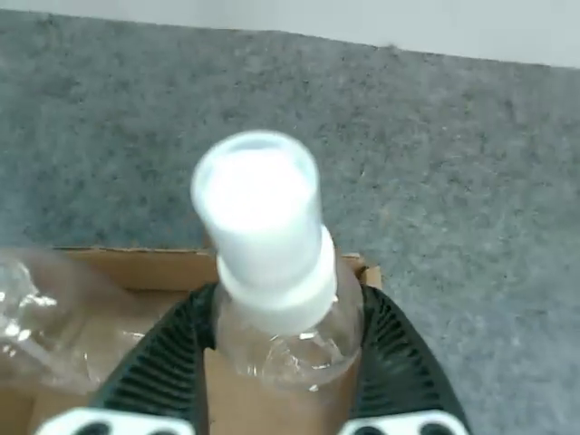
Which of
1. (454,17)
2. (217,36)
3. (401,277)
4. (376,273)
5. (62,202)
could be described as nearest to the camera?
(376,273)

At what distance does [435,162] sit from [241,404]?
16.2 cm

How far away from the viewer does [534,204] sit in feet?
0.73

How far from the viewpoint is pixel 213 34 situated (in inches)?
10.93

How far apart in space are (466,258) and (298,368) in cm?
13.5

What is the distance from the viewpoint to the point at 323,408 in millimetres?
179

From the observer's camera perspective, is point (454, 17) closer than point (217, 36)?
Yes

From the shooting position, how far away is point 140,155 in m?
0.24

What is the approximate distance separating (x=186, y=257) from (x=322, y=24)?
180 mm

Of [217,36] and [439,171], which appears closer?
[439,171]

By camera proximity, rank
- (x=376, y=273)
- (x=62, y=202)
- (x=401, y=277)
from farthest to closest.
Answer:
(x=62, y=202), (x=401, y=277), (x=376, y=273)

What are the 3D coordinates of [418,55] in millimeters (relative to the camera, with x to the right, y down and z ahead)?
(76, -106, 267)

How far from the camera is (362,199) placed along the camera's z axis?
0.22m

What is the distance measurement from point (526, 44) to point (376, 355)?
0.805 ft

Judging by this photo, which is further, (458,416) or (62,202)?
(62,202)

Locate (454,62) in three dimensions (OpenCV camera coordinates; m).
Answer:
(0.099, -0.101, 0.265)

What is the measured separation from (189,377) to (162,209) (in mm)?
151

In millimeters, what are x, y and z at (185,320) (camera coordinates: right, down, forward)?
(-29, 26, 102)

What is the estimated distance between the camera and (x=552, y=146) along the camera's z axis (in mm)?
237

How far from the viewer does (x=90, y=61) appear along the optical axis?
27.0 centimetres

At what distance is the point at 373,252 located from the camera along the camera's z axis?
21.1cm

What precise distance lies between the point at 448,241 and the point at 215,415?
0.14 m

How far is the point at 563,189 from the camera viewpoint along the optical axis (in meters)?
0.23
